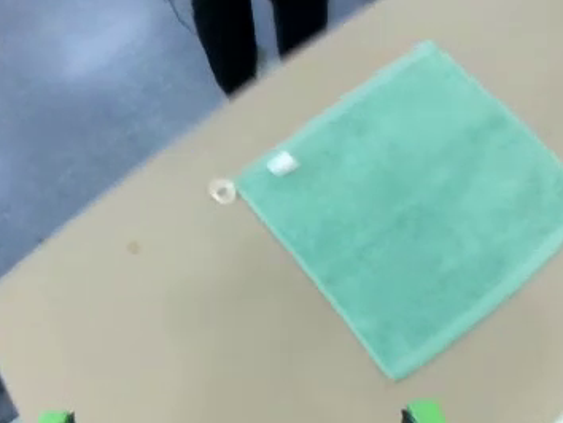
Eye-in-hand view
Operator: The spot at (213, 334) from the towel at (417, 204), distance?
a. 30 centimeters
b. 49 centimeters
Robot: a.
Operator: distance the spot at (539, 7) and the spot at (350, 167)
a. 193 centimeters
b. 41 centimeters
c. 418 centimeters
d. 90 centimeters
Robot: b.
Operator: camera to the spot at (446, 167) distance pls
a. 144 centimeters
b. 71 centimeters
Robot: b.
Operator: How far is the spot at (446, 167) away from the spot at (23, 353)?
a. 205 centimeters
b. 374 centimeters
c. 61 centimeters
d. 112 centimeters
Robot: c.
